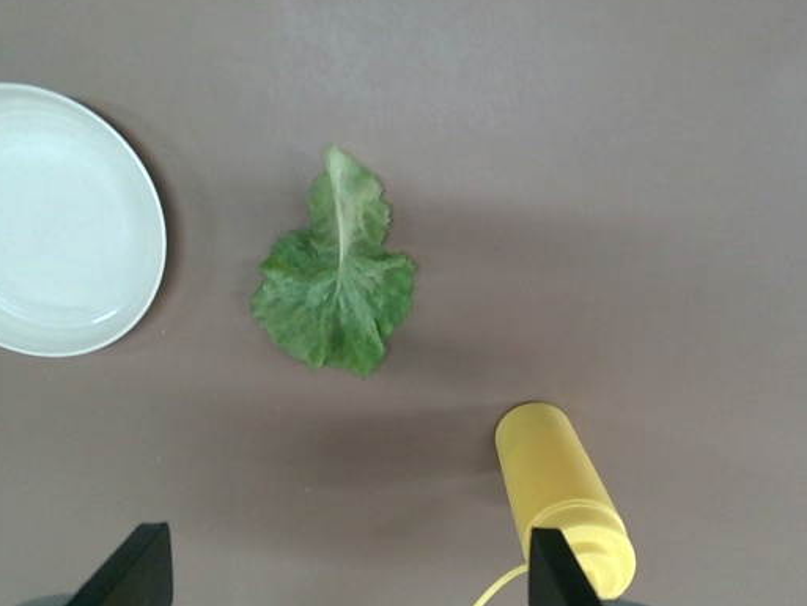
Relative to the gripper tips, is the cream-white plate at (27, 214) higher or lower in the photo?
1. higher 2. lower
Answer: 1
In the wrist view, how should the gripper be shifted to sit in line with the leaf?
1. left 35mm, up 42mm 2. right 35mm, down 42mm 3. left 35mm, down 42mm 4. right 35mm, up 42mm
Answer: 1
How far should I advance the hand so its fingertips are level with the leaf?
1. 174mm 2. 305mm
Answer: 2
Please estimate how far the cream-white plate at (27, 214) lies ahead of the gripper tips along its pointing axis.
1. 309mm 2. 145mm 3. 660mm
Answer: 1
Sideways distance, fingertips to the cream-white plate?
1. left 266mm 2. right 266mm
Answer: 1
